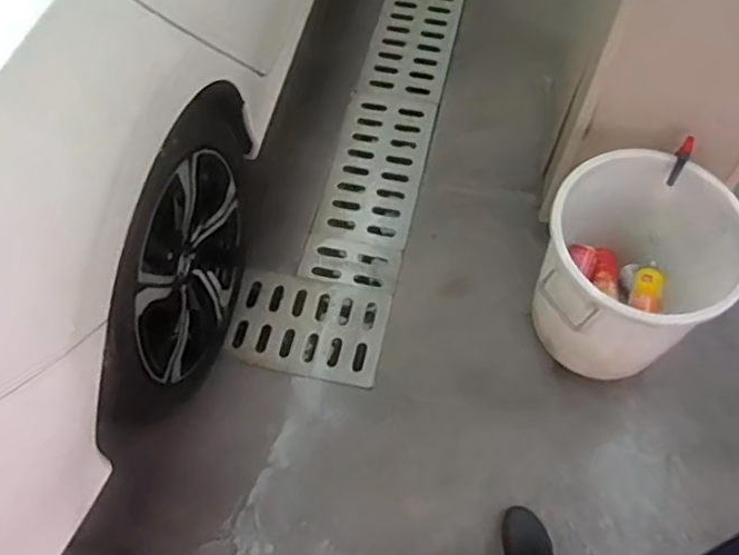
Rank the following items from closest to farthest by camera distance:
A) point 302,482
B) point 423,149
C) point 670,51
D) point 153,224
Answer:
point 153,224 → point 670,51 → point 302,482 → point 423,149

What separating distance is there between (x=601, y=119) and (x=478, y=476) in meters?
0.87

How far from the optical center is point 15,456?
1109 mm

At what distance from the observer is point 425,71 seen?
7.233ft

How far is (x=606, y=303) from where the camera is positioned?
1304 millimetres

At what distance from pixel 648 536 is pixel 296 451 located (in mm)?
815

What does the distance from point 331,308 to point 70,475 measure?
74.5 centimetres

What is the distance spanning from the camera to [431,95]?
2.16m

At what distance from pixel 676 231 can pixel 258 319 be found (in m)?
1.01

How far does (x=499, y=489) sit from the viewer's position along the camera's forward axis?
1542 millimetres

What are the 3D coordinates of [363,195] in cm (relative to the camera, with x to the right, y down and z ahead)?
(-1.5, -23.1, 197.2)

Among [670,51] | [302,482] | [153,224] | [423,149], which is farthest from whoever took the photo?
[423,149]

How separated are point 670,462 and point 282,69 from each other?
1.32 metres

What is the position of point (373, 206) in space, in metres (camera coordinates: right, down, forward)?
(0.013, -0.199, 1.963)

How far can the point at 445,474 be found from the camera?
5.040ft

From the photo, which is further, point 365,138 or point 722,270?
point 365,138

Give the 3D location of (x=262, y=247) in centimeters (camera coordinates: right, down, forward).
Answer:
(-26.7, -7.5, 177.3)

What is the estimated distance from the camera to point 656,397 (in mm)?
1610

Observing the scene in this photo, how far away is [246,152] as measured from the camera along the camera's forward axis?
1692 millimetres

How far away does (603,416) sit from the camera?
5.315 feet

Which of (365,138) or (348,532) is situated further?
(365,138)

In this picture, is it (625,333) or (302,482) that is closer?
(625,333)

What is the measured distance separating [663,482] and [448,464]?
0.52 m
